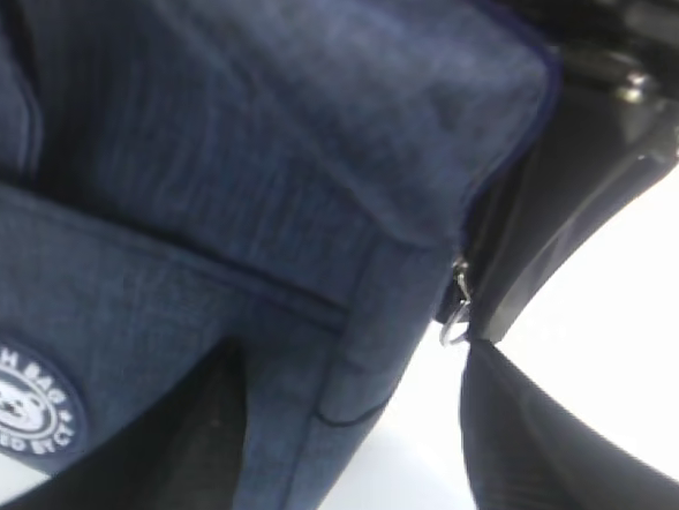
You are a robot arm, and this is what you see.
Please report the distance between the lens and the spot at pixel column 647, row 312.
24.8 cm
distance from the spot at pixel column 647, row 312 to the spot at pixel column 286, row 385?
19.3 cm
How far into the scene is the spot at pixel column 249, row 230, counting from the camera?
10.9 cm
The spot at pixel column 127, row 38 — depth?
9.9 cm
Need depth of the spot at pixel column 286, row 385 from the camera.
11.9 cm
